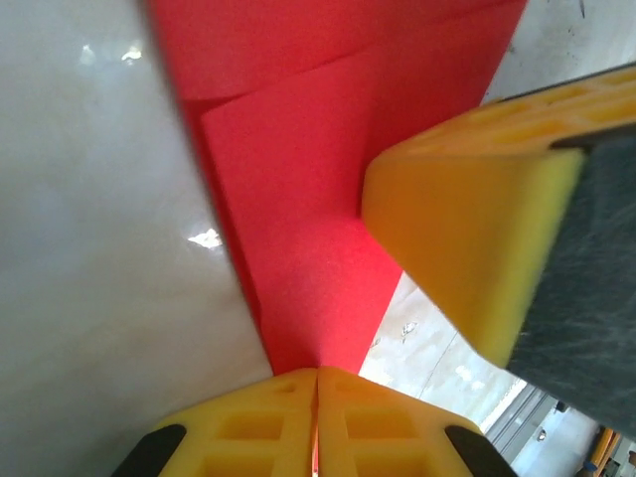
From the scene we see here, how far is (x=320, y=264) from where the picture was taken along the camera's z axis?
0.081 metres

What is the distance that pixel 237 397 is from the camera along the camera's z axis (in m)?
0.074

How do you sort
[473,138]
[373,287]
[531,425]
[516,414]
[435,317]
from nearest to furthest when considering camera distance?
[473,138] → [373,287] → [435,317] → [516,414] → [531,425]

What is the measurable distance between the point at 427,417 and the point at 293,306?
32 millimetres

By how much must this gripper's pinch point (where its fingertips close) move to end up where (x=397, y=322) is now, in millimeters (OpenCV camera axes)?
(24, -11, 18)

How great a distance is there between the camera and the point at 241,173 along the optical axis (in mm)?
62

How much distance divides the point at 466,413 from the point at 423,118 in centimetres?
15.1

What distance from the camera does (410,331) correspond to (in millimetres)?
118

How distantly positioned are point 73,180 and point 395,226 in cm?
5.2

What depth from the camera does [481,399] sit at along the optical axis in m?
0.190

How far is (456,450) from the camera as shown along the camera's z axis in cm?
5.7

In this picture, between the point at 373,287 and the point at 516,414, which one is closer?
the point at 373,287

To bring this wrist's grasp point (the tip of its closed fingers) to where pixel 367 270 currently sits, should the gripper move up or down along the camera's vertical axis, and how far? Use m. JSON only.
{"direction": "up", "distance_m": 0.027}

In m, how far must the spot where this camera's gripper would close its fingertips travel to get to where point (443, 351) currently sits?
0.066

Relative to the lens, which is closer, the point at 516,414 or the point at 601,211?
the point at 601,211

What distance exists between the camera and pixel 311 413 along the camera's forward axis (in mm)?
69

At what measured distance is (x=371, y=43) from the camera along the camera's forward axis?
0.069 meters

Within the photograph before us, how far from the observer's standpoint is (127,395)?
0.206 ft

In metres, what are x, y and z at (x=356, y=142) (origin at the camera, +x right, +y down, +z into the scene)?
(0.009, -0.019, 0.076)

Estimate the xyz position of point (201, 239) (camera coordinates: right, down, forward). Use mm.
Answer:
(-18, 0, 62)

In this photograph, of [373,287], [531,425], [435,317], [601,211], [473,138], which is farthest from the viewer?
[531,425]

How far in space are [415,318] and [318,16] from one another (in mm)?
87

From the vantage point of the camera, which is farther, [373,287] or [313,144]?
[373,287]

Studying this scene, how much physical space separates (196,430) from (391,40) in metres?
0.076

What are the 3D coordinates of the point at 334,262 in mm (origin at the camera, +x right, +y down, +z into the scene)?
(5, 4, 84)

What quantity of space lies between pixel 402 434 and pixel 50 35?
0.251ft

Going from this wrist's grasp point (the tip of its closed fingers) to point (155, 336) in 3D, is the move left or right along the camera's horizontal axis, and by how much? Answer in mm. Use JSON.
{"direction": "left", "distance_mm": 26}
